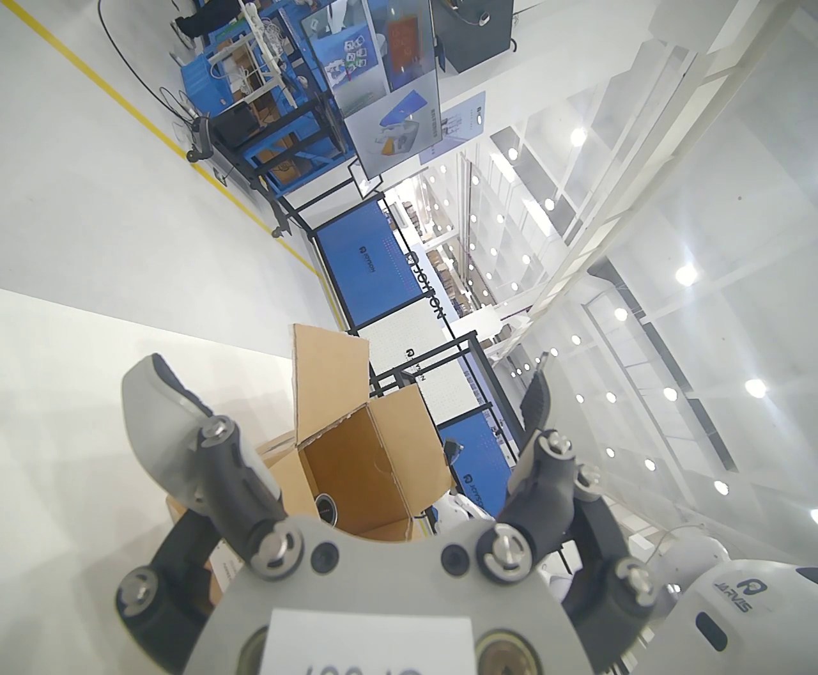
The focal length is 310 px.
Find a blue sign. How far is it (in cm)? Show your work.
Position in the image: (367, 263)
Opposite edges: (334, 277), (398, 246)
Size in pixels = sqrt((398 - 334)**2 + (277 - 246)**2) = 71 px
Real size ~ 84.9 cm
Depth = focal length * real size / size in pixels = 310 * 84.9 / 71 = 370.7 cm
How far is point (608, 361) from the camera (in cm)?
546.8
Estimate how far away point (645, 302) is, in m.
4.553
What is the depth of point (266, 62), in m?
2.147
